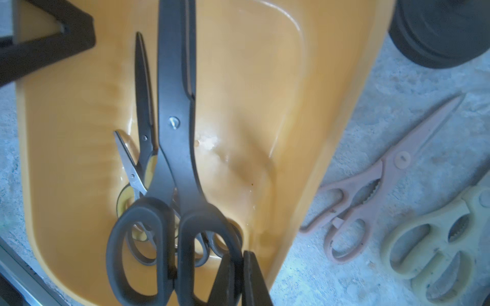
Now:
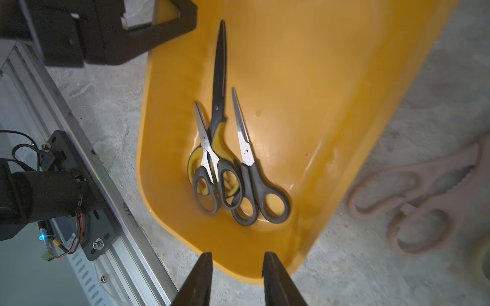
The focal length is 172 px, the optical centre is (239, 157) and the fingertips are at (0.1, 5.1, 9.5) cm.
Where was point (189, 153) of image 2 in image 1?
[117, 193]
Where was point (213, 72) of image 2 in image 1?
[134, 94]
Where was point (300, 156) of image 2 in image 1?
[246, 185]
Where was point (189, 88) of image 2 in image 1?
[105, 116]
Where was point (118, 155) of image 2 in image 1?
[4, 200]
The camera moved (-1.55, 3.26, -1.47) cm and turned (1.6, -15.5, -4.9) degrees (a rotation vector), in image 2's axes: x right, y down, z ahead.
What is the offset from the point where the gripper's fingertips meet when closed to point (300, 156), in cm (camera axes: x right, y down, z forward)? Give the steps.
Match in image 1: (246, 185)
Lens distortion: small
Corrected for the turn = (246, 185) rotated by (-1.6, 15.5, 4.9) degrees = (292, 194)
Disparity in y = 194 - 156 = 38 px
Pixels from centre = 194 - 157 = 37 px
Depth = (focal length × move down - pixels from centre × move ahead) / disparity = (172 × 3.26 - 37 × (-1.47)) / 38 = (560.72 - (-54.39)) / 38 = 615.11 / 38 = 16.2 cm
Right of the camera = (x - centre x) × depth / focal length = (300 - 239) × 16.2 / 172 = 5.7 cm
Down from the camera = (y - centre y) × depth / focal length = (156 - 157) × 16.2 / 172 = -0.1 cm
Offset = (right, down, depth) - fingertips = (5.7, -0.1, 16.2) - (0.1, 5.1, 9.5) = (5.6, -5.2, 6.7) cm
Is that point where the fingertips would close? no
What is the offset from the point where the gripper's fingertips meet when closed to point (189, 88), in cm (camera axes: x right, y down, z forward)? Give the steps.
Match in image 1: (105, 116)
Lens distortion: small, but non-square pixels can throw off triangulation
Depth by eye ≈ 18.4 cm
Right of the camera ≈ -5.4 cm
Down from the camera ≈ -6.9 cm
Offset = (right, down, depth) - fingertips = (-5.4, -6.9, 18.4) - (0.1, 5.1, 9.5) = (-5.5, -12.0, 8.9) cm
Is that point where the fingertips would close? no
